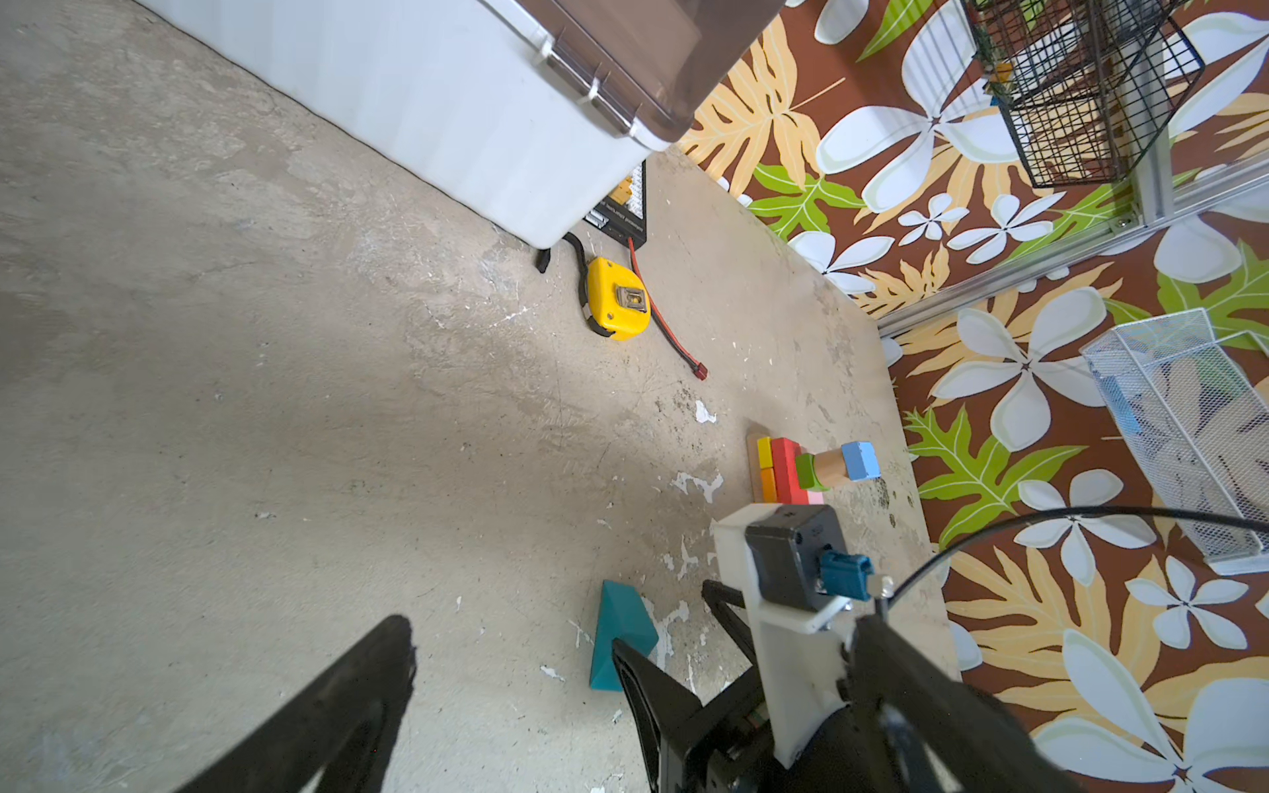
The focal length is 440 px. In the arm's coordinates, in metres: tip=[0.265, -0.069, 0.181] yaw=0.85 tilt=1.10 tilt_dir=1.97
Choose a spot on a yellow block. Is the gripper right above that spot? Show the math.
Yellow block: at (769, 472)
Where the gripper would land: (391, 640)
Gap right in the image ≈ 0.295 m
Gap up in the image ≈ 0.126 m
Image right, in the arm's axes = (cos(yaw), sin(yaw)) = (cos(0.85), sin(0.85)) = (0.660, 0.751)
Image up, in the arm's axes = (-sin(yaw), cos(yaw)) = (-0.751, 0.660)
Move = gap right × image right + gap up × image up = 0.295 × (0.660, 0.751) + 0.126 × (-0.751, 0.660) = (0.100, 0.305) m
Target = tip + move = (0.265, -0.069) + (0.100, 0.305) = (0.365, 0.236) m
Distance to move = √(0.100² + 0.305²) = 0.321 m
Lined up (within 0.02 m)? 0.321 ≥ 0.02, so no
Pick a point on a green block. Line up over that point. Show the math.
Green block: at (808, 480)
Where the gripper would land: (391, 640)
Gap right in the image ≈ 0.312 m
Gap up in the image ≈ 0.114 m
Image right, in the arm's axes = (cos(yaw), sin(yaw)) = (cos(0.85), sin(0.85)) = (0.660, 0.751)
Image up, in the arm's axes = (-sin(yaw), cos(yaw)) = (-0.751, 0.660)
Move = gap right × image right + gap up × image up = 0.312 × (0.660, 0.751) + 0.114 × (-0.751, 0.660) = (0.120, 0.310) m
Target = tip + move = (0.265, -0.069) + (0.120, 0.310) = (0.385, 0.241) m
Distance to move = √(0.120² + 0.310²) = 0.332 m
Lined up before moving (within 0.02 m)? 0.332 ≥ 0.02, so no
